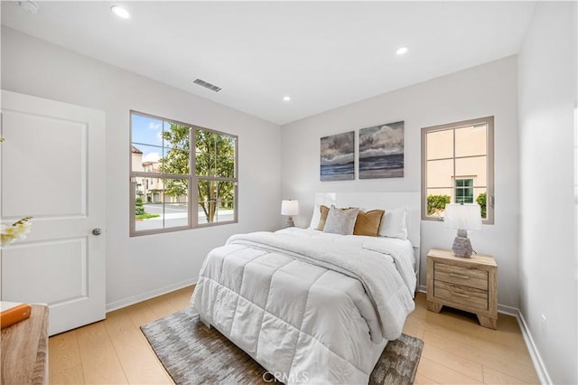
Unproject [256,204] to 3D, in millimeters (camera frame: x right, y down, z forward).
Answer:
(-598, 221, 4074)

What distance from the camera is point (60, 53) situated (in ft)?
7.16

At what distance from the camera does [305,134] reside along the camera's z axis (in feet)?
13.6

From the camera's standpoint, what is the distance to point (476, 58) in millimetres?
2383

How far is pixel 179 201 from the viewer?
3119 millimetres

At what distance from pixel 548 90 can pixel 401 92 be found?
1694 millimetres

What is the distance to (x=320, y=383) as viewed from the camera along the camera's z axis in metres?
1.17

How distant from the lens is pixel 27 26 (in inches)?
76.3

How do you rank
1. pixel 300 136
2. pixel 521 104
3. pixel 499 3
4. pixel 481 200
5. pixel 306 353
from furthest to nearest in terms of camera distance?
pixel 300 136 > pixel 481 200 > pixel 521 104 > pixel 499 3 > pixel 306 353

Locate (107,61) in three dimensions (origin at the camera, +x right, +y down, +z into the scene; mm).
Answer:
(-1971, -1414, 2434)

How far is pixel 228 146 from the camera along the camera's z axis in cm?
370

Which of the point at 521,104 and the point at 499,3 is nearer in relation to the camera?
the point at 499,3

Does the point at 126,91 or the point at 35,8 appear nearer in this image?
the point at 35,8

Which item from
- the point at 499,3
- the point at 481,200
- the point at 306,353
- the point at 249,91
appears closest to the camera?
the point at 306,353

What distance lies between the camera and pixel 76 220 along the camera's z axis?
83.9 inches

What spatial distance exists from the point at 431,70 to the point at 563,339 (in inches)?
103

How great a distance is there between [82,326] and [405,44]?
4.09 metres

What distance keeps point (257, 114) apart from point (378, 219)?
8.81 ft

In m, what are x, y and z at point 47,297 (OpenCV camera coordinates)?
(-2.12, 0.92, 1.97)

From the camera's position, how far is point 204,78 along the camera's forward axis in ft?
9.11

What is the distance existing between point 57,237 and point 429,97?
14.0 feet

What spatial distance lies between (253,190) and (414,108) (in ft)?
8.97
